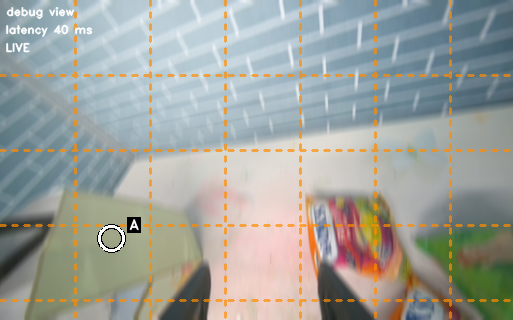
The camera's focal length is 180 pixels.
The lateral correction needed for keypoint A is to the left.
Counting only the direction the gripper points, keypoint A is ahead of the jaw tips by 11 centimetres.
